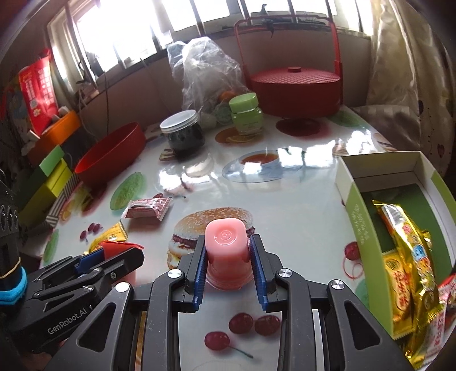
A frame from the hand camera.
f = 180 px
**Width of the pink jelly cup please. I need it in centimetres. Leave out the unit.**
2.5

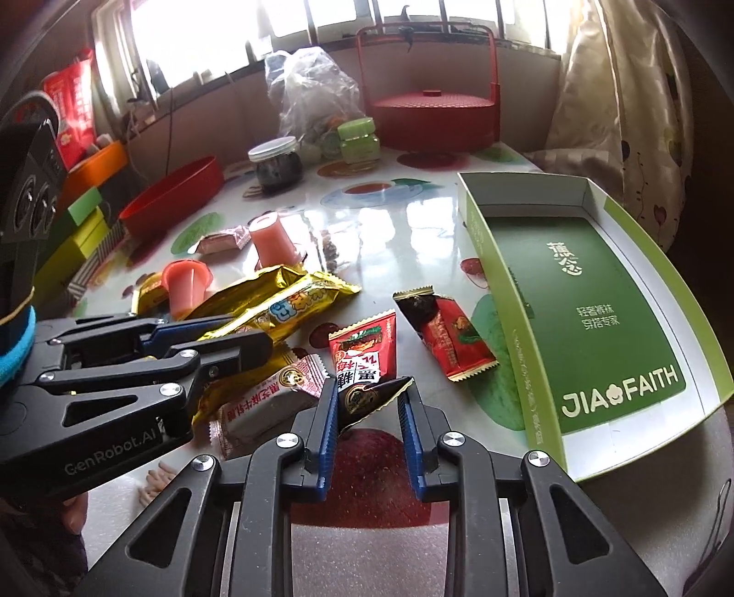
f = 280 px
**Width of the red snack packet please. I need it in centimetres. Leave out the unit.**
2.5

